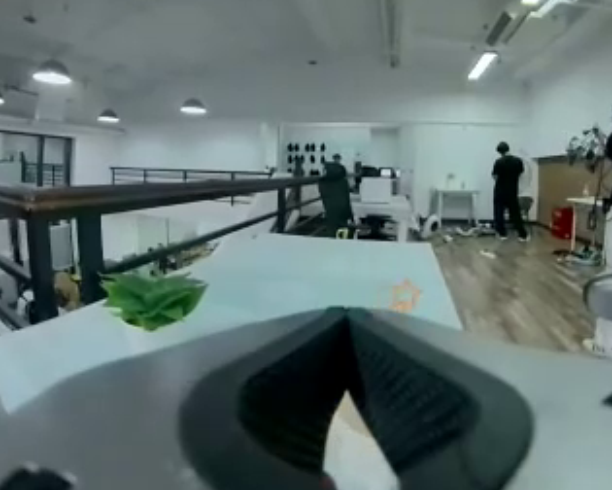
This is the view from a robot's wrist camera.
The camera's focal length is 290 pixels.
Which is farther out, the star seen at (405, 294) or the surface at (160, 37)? the surface at (160, 37)
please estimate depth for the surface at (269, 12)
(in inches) It's about 135.1 in away.
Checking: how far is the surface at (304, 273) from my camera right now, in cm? 94.6 cm or so.
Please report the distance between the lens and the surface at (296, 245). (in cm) Depth: 126.6 cm.
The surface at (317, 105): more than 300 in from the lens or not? No
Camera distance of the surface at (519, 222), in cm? 393.2 cm.
